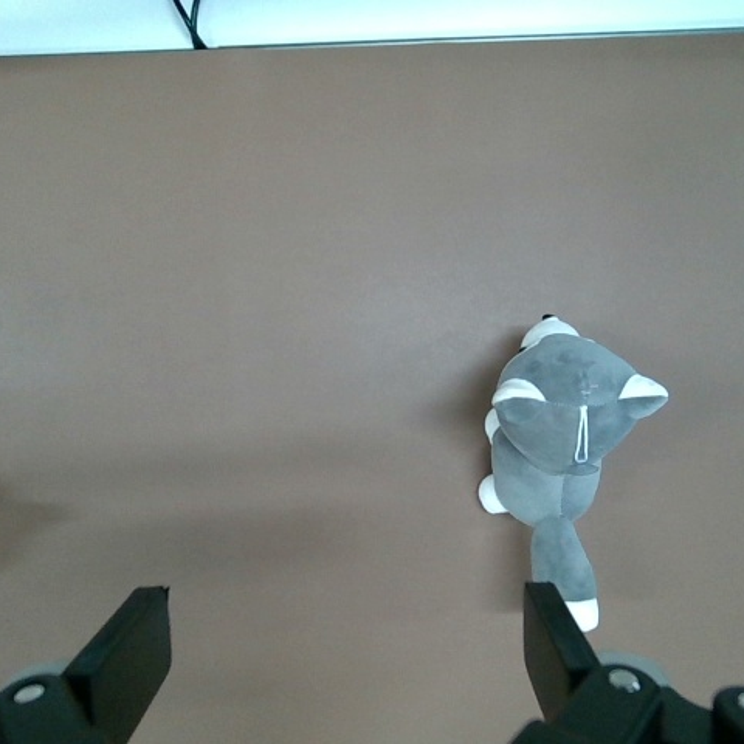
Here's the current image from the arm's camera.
Question: L/R offset to the toy seen at (571,399) from the tips?
Answer: 15.9cm to the right

Question: How far does the TCP still need to travel forward to reach the level of the toy seen at (571,399)?
Answer: 30.9cm

